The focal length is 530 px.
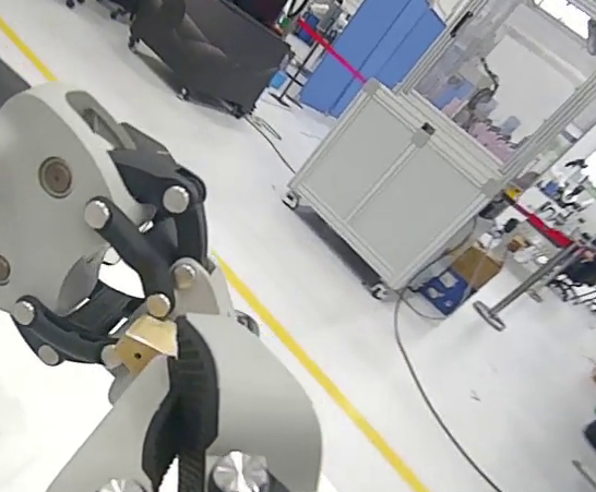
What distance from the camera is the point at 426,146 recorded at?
3426 mm

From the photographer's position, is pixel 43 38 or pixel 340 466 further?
pixel 43 38

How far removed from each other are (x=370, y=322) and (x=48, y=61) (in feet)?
8.002

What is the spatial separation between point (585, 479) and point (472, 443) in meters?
1.116

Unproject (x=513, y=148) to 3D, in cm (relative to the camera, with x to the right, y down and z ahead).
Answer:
(115.8, -50.1, 334.5)

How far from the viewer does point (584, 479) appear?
10.616 feet

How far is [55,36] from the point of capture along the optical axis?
3.535 meters

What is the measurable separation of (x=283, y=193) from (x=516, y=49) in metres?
1.546

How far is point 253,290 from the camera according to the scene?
247.2 centimetres

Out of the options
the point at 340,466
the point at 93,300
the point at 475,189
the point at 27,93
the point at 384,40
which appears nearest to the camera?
the point at 27,93

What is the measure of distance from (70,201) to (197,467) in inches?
3.49

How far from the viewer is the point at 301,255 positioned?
3.197 meters

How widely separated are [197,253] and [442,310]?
13.021 feet

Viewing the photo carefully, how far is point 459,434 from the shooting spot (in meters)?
2.639

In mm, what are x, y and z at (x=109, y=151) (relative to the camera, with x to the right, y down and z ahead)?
(-55, -30, 158)

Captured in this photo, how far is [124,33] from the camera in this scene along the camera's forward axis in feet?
15.328

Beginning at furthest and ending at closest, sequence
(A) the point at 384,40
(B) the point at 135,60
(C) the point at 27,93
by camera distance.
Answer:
1. (A) the point at 384,40
2. (B) the point at 135,60
3. (C) the point at 27,93

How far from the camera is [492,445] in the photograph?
2775mm

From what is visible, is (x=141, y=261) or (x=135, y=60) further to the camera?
(x=135, y=60)

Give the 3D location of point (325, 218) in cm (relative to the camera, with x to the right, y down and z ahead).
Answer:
(19.9, -16.8, 371.8)

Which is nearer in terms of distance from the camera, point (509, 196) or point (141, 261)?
point (141, 261)

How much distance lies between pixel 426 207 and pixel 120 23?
3214 mm

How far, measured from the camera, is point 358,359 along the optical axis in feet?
8.502
